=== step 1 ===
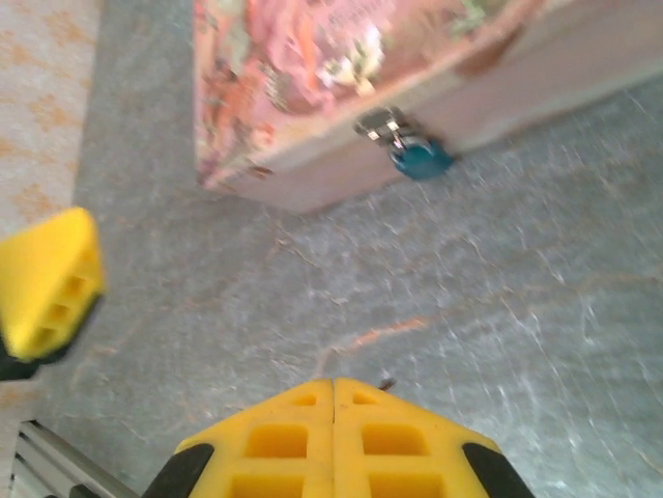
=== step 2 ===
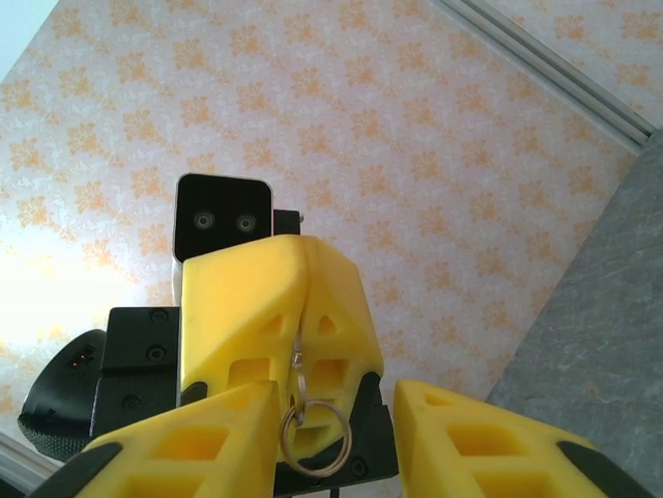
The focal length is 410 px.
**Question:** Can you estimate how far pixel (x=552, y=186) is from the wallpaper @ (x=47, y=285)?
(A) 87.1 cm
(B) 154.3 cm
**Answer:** (A)

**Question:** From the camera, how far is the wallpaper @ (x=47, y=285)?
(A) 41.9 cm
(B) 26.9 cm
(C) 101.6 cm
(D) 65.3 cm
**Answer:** (D)

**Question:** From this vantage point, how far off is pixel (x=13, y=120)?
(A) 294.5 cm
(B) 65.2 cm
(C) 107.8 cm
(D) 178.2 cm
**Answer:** (B)

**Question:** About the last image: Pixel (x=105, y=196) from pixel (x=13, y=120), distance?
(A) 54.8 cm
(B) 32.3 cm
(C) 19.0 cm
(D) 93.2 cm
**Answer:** (C)

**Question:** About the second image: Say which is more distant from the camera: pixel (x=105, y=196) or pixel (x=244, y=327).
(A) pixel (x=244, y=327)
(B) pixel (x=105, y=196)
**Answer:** (B)

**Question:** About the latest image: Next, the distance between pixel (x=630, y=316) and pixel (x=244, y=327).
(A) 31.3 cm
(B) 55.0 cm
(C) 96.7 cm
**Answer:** (B)

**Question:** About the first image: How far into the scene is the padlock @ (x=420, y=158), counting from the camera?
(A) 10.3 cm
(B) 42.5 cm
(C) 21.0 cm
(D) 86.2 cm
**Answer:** (C)

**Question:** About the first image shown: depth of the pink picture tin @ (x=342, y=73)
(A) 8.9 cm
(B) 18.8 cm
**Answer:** (B)

